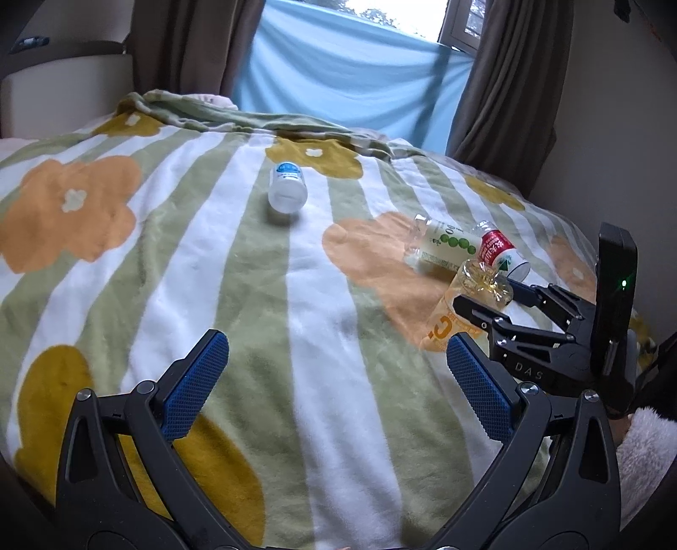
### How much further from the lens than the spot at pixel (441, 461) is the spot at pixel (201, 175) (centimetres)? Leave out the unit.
25.3

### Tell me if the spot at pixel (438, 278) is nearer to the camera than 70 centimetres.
yes

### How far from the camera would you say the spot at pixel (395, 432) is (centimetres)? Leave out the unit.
16.7

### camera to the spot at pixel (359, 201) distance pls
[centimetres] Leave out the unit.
47.6

